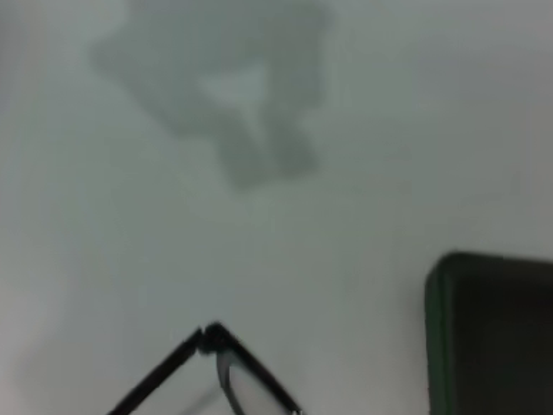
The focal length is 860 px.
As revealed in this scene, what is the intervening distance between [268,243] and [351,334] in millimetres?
42

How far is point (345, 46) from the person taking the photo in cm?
34.4

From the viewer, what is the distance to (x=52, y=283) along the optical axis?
0.287 meters

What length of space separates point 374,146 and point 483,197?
0.044 metres

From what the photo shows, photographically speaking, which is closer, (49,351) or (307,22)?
(49,351)

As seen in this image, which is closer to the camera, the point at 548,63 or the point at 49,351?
the point at 49,351

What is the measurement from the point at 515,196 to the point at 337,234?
70mm

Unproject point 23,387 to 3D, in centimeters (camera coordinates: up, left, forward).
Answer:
(-5.6, 7.9, 27.1)

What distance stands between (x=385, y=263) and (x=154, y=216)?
8.3 cm

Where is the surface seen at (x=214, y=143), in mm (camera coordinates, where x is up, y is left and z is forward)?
(24, 23, 315)

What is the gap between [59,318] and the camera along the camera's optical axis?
0.282 meters

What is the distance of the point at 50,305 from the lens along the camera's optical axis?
28.3cm

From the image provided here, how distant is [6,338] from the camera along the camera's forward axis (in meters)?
0.276

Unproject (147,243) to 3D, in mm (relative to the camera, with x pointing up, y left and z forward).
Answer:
(-12, 44, 296)

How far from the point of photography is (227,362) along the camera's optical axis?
28.5 cm

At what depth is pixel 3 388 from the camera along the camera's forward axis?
27.0 centimetres

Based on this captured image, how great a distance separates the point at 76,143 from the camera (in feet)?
1.017

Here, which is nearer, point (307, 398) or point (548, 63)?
point (307, 398)

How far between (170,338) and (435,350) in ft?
0.288

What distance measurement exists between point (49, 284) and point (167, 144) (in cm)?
6.6

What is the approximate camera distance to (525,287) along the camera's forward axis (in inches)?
11.92
